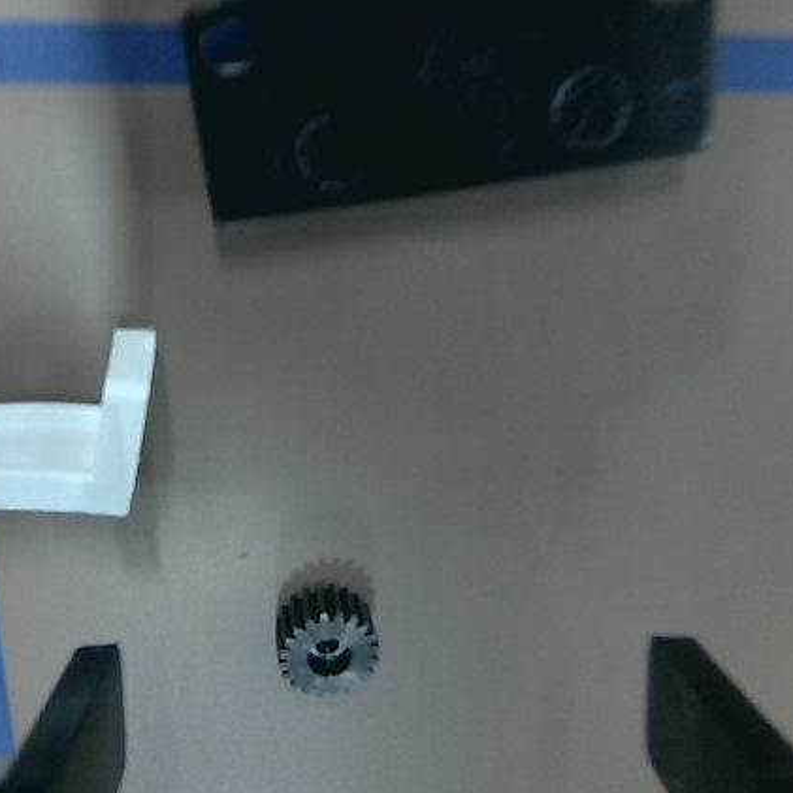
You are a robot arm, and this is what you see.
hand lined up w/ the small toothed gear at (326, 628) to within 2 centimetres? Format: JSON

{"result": true}

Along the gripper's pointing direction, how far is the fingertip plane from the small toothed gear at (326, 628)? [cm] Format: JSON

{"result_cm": 1.9}

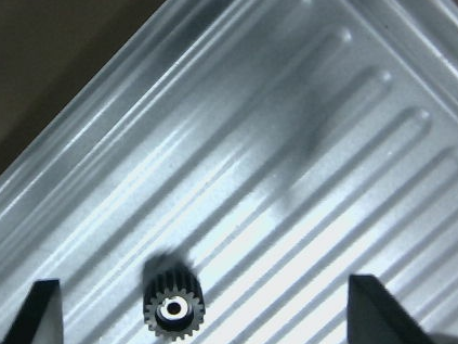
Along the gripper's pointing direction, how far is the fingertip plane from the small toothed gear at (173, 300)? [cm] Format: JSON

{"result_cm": 1.4}

